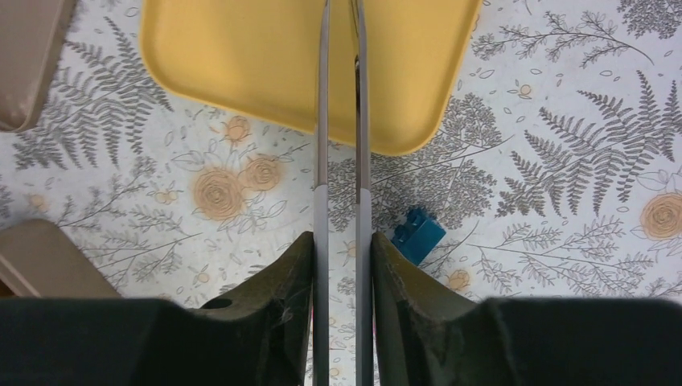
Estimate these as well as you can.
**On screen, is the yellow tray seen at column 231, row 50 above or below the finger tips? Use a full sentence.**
The yellow tray seen at column 231, row 50 appears above the finger tips in the 2D image.

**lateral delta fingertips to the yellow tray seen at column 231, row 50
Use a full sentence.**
With respect to the gripper tips, the lateral displacement of the yellow tray is 3.2 in to the left.

